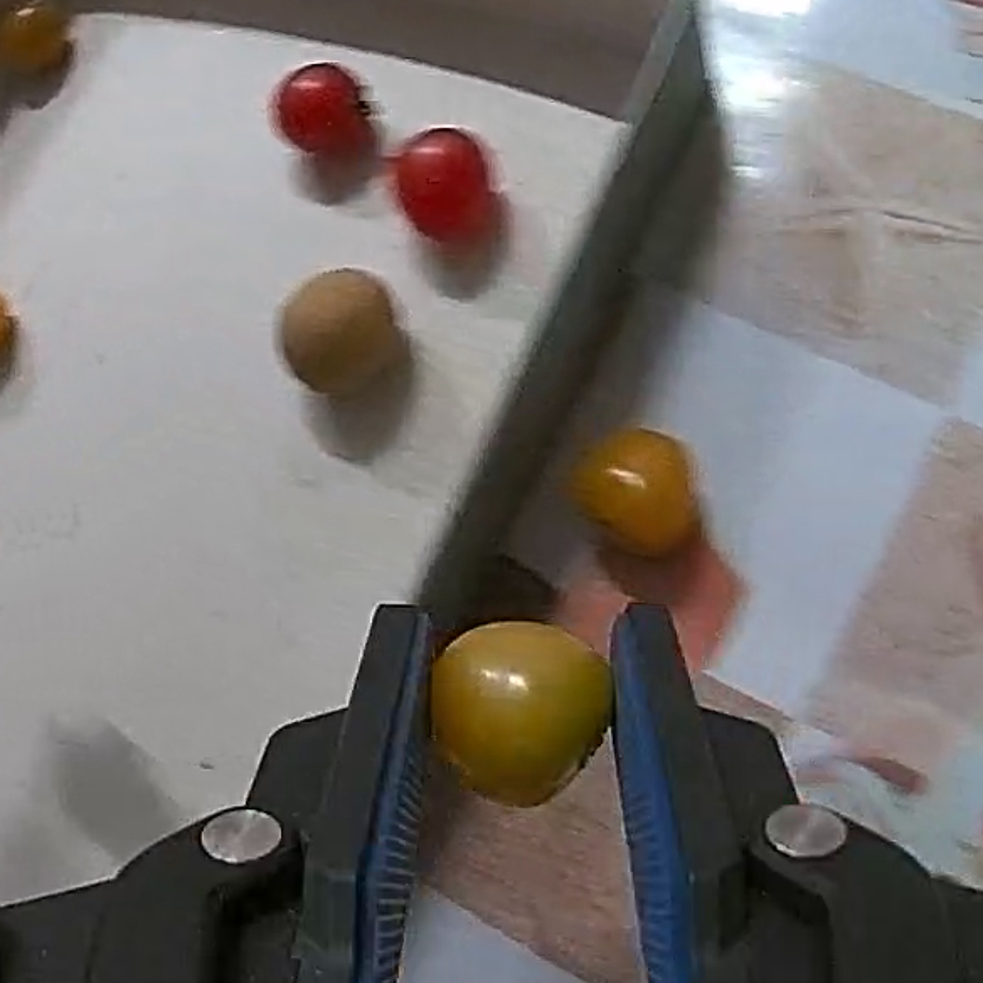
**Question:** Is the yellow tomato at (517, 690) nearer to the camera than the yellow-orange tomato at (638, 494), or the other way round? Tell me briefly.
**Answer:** Looks like the yellow tomato.

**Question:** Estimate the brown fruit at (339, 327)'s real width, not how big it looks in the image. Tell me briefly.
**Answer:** About 1.0 inches across.

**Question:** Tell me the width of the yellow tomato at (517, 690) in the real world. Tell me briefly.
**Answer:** 0.8 inches, roughly.

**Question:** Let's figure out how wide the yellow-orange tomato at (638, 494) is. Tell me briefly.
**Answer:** roughly 0.8 inches

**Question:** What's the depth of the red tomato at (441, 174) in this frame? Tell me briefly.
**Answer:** Maybe 8.1 inches.

